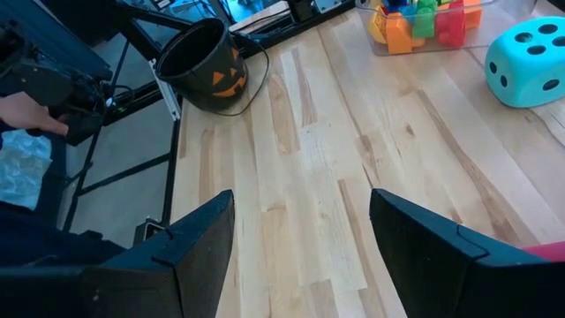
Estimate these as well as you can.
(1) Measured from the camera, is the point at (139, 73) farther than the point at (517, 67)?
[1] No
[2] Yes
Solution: [2]
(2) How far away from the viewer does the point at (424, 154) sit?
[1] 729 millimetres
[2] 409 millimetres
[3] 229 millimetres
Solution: [2]
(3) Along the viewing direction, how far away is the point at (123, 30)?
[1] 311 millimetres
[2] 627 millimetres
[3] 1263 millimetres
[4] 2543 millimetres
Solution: [2]
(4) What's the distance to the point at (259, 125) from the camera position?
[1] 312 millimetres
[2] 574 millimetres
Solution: [2]
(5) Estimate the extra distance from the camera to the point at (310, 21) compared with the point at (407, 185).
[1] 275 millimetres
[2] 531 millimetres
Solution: [1]
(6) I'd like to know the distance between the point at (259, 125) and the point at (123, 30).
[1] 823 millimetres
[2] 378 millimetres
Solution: [2]
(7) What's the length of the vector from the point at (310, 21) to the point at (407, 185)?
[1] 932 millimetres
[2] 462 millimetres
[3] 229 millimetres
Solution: [2]
